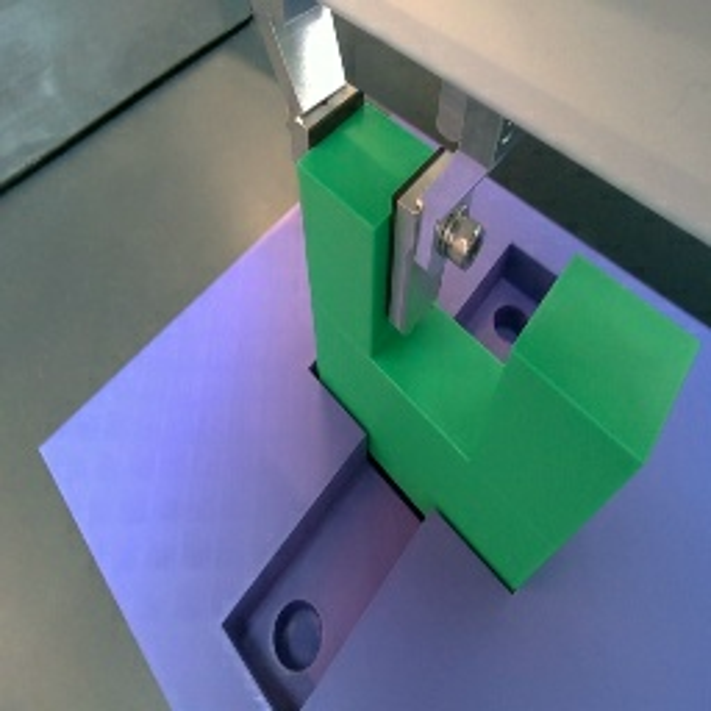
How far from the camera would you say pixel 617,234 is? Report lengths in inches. 11.1
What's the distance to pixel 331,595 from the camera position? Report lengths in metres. 0.172
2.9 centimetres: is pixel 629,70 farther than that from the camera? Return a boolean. true
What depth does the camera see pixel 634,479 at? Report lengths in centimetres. 16.5
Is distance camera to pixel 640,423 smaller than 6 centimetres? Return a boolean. false
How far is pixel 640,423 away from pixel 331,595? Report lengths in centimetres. 12.3
